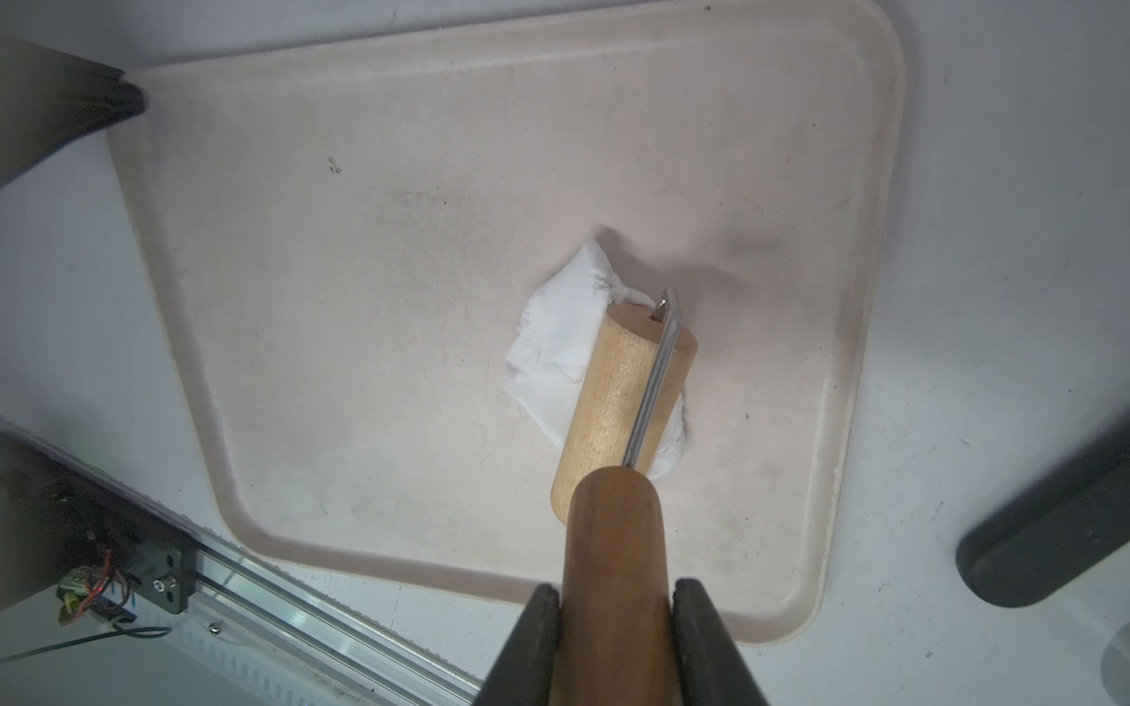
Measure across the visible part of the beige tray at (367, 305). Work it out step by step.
True size: about 38.5 cm
Edge pixels: (131, 220), (866, 331)
Size in the image = sqrt((866 - 131)^2 + (331 - 220)^2) = 743 px
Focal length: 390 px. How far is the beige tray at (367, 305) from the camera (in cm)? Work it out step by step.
Depth = focal length * true size / size in the image = 390 * 38.5 / 743 = 20.2 cm
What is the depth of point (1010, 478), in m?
0.168
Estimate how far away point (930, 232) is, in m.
0.151
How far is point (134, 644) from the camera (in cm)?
35.6
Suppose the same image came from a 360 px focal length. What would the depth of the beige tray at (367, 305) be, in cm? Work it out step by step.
Depth = focal length * true size / size in the image = 360 * 38.5 / 743 = 18.7 cm
